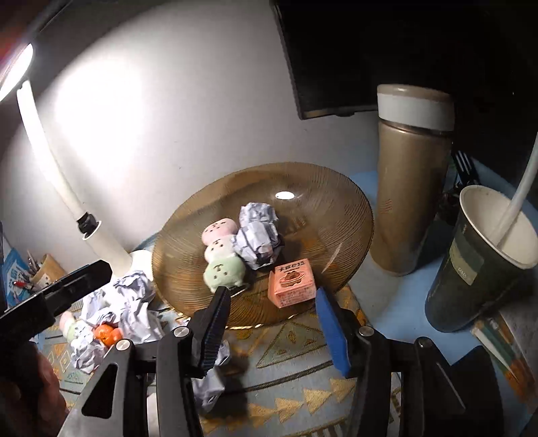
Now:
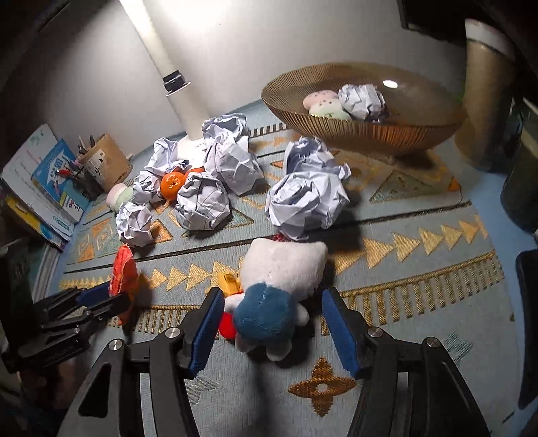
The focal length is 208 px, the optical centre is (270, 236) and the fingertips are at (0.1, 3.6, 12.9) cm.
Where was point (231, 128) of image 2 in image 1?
[135, 288]
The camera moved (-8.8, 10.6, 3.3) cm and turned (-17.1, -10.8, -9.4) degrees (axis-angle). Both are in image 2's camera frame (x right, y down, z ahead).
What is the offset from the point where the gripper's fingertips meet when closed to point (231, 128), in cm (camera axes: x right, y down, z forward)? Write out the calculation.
Same point in image 1: (135, 288)
Lens distortion: too large to triangulate
Depth ≈ 23.5 cm
Right of the camera ≈ -5.1 cm
Down from the camera ≈ -13.8 cm
From the fingertips = (right, down, depth) − fingertips = (-5.1, -13.8, 23.5) − (0.1, 3.6, 12.9) = (-5.2, -17.4, 10.6) cm
Between the fingers? no
